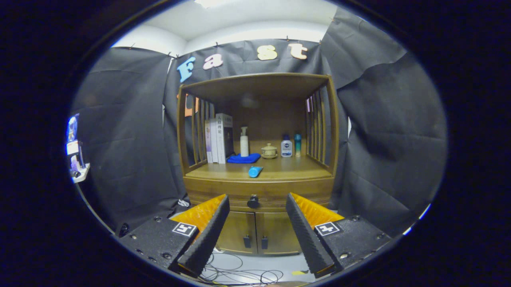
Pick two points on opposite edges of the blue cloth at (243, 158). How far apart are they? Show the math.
True span ≈ 16.3 cm
Edge pixels: (227, 160), (259, 157)
Span in the image = √((259 - 227)² + (160 - 157)²) = 32 px
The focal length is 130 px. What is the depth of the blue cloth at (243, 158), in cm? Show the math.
Depth = focal length · true span / span in the image = 130 · 16.3 / 32 = 66.2 cm
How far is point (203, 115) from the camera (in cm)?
58.4
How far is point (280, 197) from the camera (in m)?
0.382
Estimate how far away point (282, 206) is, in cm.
38.3
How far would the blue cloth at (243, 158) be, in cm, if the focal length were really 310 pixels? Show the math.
Depth = focal length · true span / span in the image = 310 · 16.3 / 32 = 157.9 cm
